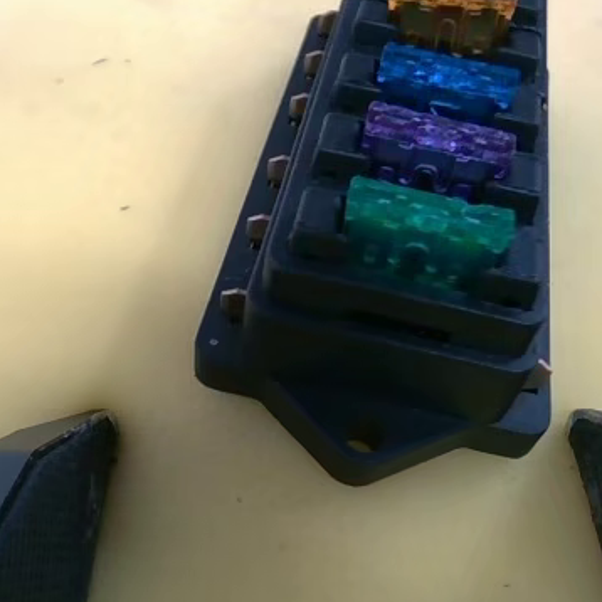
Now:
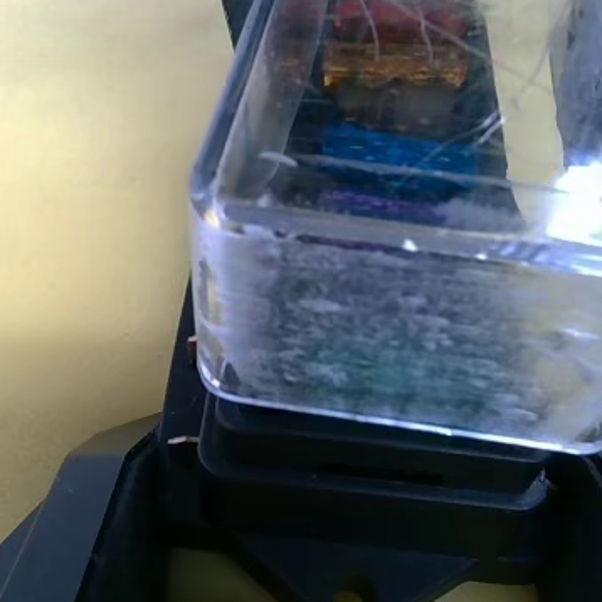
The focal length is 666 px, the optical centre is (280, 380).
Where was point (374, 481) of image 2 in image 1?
moved
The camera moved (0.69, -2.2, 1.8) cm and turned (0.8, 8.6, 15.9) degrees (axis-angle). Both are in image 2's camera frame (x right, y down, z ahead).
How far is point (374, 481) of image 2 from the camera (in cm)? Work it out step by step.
Same point in image 1: it moved, so can't triangulate
Estimated depth ≈ 7.7 cm
